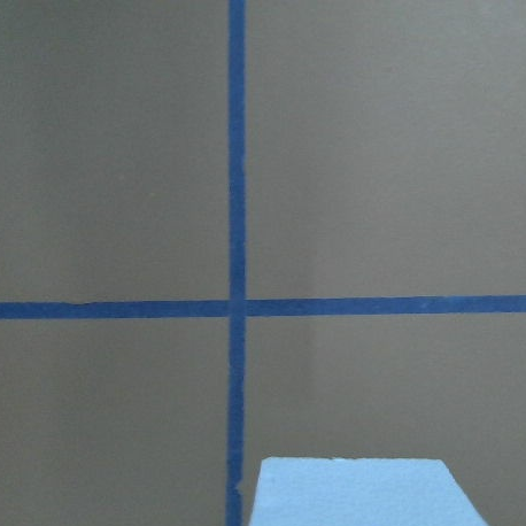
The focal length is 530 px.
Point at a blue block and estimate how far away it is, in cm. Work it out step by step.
Pixel: (420, 516)
Opposite edges: (254, 504), (471, 504)
Size in the image = 471 - 254 = 217 px
Physical size ≈ 4.4 cm
Depth = focal length · physical size / size in the image = 530 · 4.4 / 217 = 10.7 cm
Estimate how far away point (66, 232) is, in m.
0.299
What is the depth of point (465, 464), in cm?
28.8
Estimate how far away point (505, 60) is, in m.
0.293
